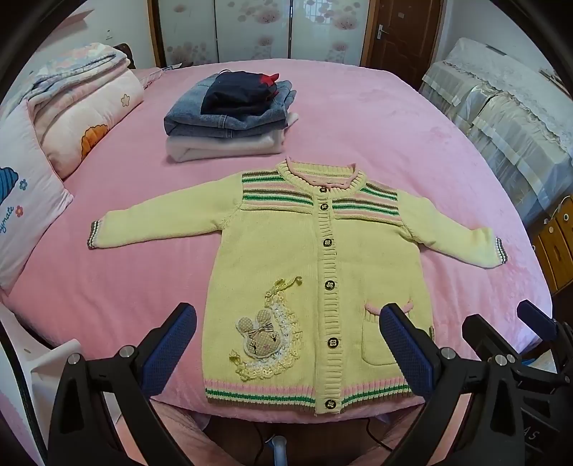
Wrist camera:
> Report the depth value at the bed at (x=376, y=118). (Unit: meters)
around 0.586 m
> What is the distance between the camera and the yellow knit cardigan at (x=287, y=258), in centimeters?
around 30.6 cm
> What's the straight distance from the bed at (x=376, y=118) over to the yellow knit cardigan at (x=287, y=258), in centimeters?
around 58.4 cm
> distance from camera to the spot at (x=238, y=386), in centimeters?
around 21.5 cm
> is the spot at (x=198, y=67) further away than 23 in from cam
yes
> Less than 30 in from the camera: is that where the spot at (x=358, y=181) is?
yes
